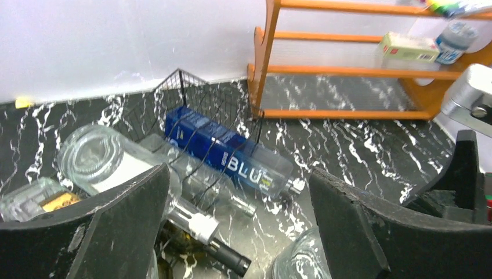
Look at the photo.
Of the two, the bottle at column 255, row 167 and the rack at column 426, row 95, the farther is the rack.
